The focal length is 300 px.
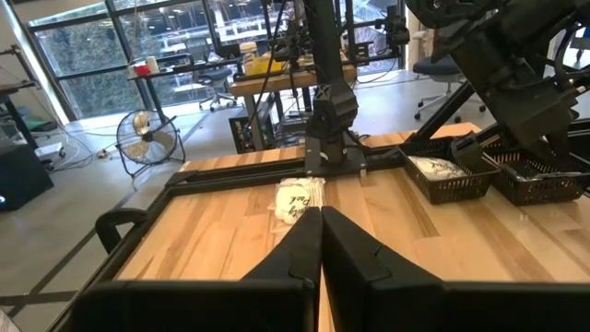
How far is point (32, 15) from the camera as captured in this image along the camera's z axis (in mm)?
4010

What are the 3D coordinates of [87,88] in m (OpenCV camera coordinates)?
(-3.134, -1.205, 4.407)

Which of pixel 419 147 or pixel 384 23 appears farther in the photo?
pixel 384 23

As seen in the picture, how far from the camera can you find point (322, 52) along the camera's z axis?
1.718ft

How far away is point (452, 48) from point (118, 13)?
4.854 metres

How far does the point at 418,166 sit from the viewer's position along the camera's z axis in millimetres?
534

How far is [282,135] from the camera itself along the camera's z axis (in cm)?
259.3

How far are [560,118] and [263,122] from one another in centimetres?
211.4

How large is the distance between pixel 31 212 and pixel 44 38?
2.902 m

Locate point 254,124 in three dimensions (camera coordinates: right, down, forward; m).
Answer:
(-0.266, -0.277, 1.890)

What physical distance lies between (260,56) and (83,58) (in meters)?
3.682

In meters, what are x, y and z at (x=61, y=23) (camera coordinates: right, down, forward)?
(-3.245, -1.999, 4.060)

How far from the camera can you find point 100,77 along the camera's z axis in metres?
4.349

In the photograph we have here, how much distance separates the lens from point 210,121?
4066 mm

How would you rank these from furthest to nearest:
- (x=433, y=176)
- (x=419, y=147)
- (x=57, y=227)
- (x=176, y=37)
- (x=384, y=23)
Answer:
(x=176, y=37) → (x=57, y=227) → (x=384, y=23) → (x=419, y=147) → (x=433, y=176)

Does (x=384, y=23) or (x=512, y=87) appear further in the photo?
(x=384, y=23)

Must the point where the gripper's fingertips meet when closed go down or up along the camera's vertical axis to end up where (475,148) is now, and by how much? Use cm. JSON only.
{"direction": "up", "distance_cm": 4.4}

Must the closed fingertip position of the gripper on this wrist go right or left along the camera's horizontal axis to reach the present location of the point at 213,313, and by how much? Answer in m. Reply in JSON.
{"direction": "left", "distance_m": 0.020}

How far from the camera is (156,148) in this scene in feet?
9.958

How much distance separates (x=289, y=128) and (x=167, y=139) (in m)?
1.322

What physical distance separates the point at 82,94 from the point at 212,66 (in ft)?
7.702

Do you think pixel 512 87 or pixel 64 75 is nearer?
pixel 512 87

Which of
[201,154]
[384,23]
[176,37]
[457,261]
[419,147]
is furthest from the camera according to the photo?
[176,37]

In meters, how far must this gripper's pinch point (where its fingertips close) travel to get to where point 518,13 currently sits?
0.328

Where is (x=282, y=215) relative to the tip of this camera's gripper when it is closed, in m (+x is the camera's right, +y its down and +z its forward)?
(-0.035, 0.060, 0.396)

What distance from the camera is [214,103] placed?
14.748 ft

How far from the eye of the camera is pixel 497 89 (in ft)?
1.102
